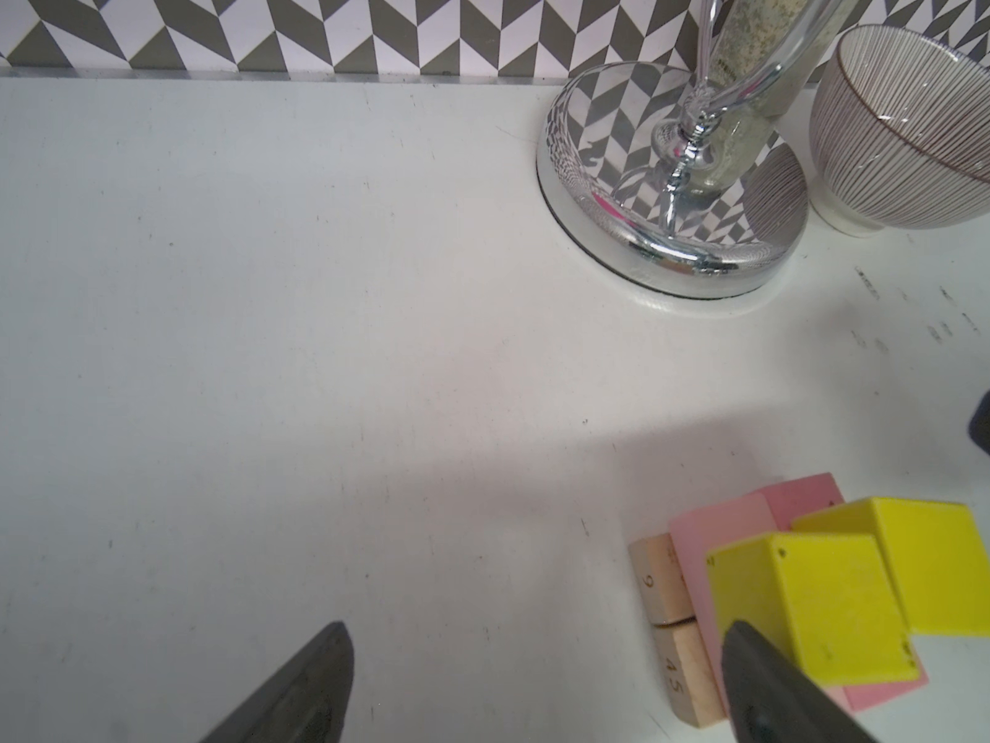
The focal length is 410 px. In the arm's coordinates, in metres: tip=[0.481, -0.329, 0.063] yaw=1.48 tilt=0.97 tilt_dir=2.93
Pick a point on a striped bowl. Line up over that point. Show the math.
Striped bowl: at (882, 125)
Where the gripper would land: (504, 649)
Offset right in the picture: about 0.162 m
Offset up in the picture: about 0.197 m
Picture right, in the arm's axes = (cos(yaw), sin(yaw)) = (cos(1.48), sin(1.48)) = (0.091, 0.996)
Picture up, in the arm's axes = (-sin(yaw), cos(yaw)) = (-0.996, 0.091)
Move = offset right * picture right + offset up * picture up = 0.162 * (0.091, 0.996) + 0.197 * (-0.996, 0.091) = (-0.181, 0.179) m
New position = tip + move = (0.481, -0.329) + (-0.181, 0.179) = (0.300, -0.150) m
Length of the move = sqrt((-0.181)^2 + 0.179^2) = 0.255 m
Already lined up (within 0.02 m)? 0.255 >= 0.02, so no
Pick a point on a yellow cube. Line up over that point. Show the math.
Yellow cube: at (807, 586)
Where the gripper would land: (504, 649)
Offset right in the picture: about 0.062 m
Offset up in the picture: about 0.012 m
Picture right, in the arm's axes = (cos(yaw), sin(yaw)) = (cos(1.48), sin(1.48)) = (0.091, 0.996)
Picture up, in the arm's axes = (-sin(yaw), cos(yaw)) = (-0.996, 0.091)
Move = offset right * picture right + offset up * picture up = 0.062 * (0.091, 0.996) + 0.012 * (-0.996, 0.091) = (-0.006, 0.063) m
New position = tip + move = (0.481, -0.329) + (-0.006, 0.063) = (0.475, -0.266) m
Length of the move = sqrt((-0.006)^2 + 0.063^2) = 0.063 m
Already lined up (within 0.02 m)? 0.063 >= 0.02, so no
